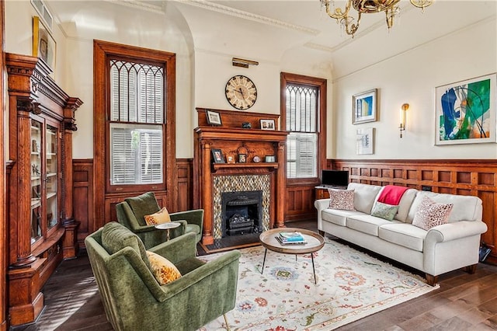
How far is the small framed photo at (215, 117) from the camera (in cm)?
440.6
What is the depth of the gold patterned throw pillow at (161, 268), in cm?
181.8
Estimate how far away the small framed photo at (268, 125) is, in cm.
486.3
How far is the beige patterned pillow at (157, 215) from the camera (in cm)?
346.9
